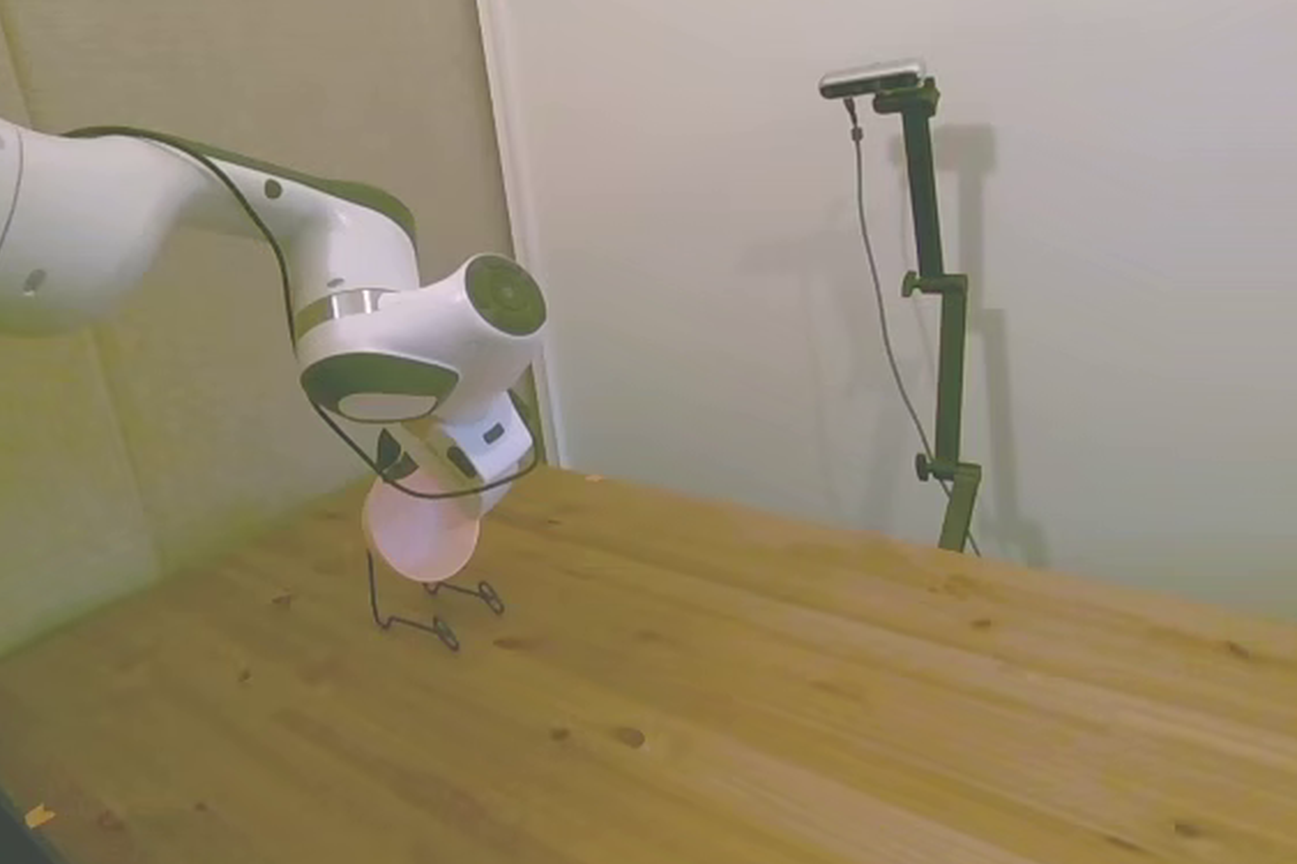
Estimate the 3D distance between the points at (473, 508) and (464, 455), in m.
0.078
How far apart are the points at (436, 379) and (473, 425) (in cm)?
10.8
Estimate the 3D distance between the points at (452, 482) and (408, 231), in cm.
23.4
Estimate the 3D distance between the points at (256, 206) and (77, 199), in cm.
16.0
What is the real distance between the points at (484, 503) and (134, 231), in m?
0.381
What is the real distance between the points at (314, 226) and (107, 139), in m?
0.159
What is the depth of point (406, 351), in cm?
62.7
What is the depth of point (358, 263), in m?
0.644
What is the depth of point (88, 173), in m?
0.475
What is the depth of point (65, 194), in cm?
45.6
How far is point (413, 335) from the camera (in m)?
0.626
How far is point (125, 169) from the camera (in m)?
0.503
